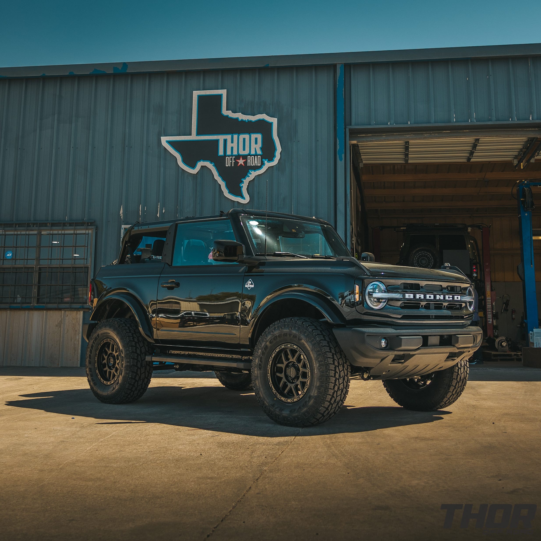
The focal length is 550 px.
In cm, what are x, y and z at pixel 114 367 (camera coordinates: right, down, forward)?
(-167, 104, 595)

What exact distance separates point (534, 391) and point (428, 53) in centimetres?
698

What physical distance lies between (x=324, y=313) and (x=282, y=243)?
3.91 ft

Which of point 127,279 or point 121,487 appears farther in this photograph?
point 127,279

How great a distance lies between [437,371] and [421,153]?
30.2 ft

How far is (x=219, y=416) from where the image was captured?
17.2ft

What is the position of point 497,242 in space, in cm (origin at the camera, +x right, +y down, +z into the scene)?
(1079, -135, 2636)

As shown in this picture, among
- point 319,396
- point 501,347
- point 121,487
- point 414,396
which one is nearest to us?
point 121,487

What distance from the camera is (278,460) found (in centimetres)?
351

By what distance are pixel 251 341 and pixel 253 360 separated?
0.31 metres

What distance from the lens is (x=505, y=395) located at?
6828mm

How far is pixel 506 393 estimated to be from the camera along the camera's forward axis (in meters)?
7.07

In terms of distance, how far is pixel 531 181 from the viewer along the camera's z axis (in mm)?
14172

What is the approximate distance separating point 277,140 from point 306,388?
7.86 metres

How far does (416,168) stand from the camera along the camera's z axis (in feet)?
60.2

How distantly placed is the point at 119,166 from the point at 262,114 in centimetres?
323

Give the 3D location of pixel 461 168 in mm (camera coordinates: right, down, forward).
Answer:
(6264, -3336, 18234)

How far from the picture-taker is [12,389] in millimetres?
7492

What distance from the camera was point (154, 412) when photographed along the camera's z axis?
5.43 metres

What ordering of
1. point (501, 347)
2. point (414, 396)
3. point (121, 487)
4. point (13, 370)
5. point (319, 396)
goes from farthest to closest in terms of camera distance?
1. point (501, 347)
2. point (13, 370)
3. point (414, 396)
4. point (319, 396)
5. point (121, 487)

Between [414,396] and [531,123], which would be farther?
[531,123]

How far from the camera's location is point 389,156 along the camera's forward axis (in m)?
13.9

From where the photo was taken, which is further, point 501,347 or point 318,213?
point 501,347
